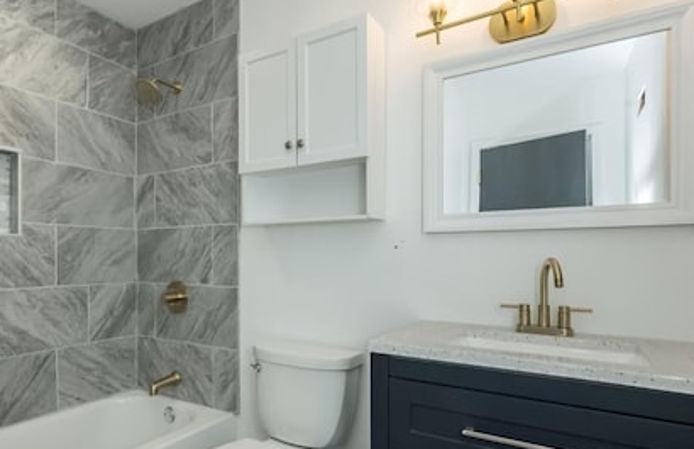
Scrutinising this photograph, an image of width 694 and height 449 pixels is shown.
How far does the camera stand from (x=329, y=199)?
1.89m

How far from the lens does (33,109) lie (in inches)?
73.6

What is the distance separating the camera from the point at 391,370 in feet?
3.92

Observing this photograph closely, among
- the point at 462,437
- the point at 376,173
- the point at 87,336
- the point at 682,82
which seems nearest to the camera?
the point at 462,437

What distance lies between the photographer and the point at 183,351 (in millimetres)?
2131

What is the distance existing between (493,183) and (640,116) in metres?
0.42

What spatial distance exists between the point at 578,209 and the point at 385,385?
0.82 meters

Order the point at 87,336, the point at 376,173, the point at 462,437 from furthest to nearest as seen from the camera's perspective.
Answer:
the point at 87,336 → the point at 376,173 → the point at 462,437

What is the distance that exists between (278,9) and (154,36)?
32.0 inches

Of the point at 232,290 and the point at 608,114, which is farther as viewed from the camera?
the point at 232,290

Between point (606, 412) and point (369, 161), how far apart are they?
1036 millimetres

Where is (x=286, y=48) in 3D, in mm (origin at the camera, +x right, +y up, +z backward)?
(-256, 695, -1784)

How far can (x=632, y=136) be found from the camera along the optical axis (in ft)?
4.73

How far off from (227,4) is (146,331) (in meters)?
1.76

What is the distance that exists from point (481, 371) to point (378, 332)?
0.67 meters

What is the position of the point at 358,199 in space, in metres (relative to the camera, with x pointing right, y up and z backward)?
(0.03, 0.10, -1.83)

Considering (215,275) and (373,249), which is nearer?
(373,249)

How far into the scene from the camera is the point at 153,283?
226 centimetres

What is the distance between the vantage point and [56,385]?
1853mm

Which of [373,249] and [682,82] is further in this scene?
[373,249]

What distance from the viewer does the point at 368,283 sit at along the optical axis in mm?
1759

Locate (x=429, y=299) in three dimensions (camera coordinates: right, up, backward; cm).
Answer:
(29, -28, -165)

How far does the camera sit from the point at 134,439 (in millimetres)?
2053
